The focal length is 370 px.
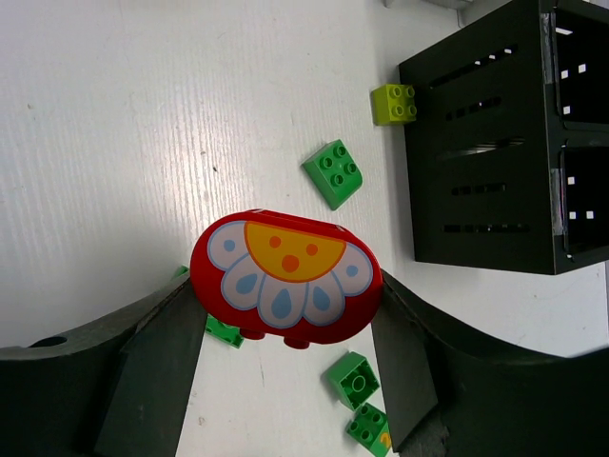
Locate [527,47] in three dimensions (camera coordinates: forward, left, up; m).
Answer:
(0.245, -0.148, 0.124)

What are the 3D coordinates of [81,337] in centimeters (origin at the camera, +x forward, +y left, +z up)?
(7.8, 4.7, -2.2)

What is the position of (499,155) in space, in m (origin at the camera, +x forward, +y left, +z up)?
(0.271, -0.143, 0.057)

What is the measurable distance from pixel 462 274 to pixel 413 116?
0.573 feet

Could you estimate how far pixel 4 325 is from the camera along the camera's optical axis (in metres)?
0.211

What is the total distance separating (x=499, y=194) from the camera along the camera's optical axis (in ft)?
0.903

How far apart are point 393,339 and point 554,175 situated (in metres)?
0.208

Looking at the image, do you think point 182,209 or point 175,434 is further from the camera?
point 182,209

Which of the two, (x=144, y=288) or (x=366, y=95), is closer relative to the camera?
(x=144, y=288)

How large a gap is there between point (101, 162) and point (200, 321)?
15.6 centimetres

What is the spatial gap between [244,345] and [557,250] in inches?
8.98

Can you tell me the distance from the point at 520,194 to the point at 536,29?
4.23 inches

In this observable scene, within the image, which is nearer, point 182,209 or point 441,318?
point 441,318

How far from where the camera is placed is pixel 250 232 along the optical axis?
11.9cm

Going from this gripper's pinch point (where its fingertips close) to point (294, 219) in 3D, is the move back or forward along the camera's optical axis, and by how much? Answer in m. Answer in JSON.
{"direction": "back", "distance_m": 0.023}

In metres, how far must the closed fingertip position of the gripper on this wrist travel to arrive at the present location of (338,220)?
0.175

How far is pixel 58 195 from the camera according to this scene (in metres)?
0.223

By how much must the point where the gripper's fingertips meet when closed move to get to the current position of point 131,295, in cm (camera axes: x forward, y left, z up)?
(9.3, 10.7, -2.4)

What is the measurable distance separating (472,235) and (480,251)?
0.047ft

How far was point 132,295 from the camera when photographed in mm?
242

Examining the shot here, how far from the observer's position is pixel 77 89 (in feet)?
0.745

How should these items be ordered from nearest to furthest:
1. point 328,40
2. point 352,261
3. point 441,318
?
1. point 441,318
2. point 352,261
3. point 328,40

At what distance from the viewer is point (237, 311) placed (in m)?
0.122

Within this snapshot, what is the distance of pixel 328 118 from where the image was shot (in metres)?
0.313

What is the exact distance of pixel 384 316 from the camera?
0.388ft

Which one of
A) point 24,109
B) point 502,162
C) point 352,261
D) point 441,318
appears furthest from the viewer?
point 502,162

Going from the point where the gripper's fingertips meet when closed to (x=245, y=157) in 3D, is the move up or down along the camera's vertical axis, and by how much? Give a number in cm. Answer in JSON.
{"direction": "up", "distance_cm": 7.4}
